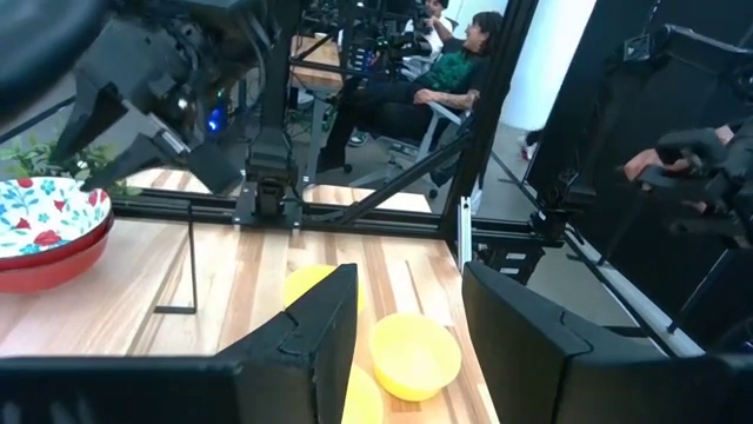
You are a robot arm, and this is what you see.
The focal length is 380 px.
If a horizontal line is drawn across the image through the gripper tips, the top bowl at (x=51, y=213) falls above it.
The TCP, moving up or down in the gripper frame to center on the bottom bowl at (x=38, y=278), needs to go 9 cm down.
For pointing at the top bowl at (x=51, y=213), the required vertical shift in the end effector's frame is down.
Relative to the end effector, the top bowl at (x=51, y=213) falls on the left.
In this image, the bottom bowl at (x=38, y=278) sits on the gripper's left.
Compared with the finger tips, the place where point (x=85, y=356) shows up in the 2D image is lower.
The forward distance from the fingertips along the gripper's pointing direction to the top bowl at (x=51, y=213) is 25 cm.
